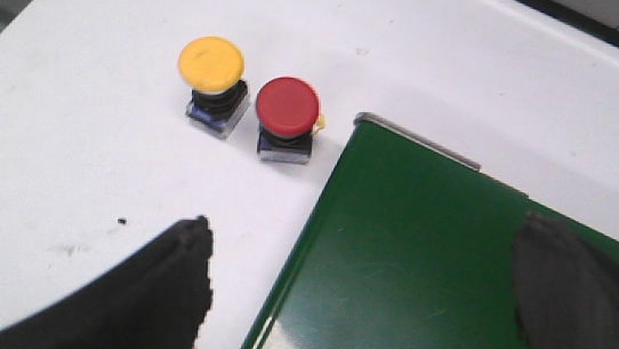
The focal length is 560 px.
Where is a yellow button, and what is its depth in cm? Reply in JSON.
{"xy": [209, 64], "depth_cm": 33.5}
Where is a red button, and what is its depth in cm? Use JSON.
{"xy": [288, 104], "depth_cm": 33.0}
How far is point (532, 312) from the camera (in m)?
0.11
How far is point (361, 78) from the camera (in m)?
0.43
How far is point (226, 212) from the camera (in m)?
0.37
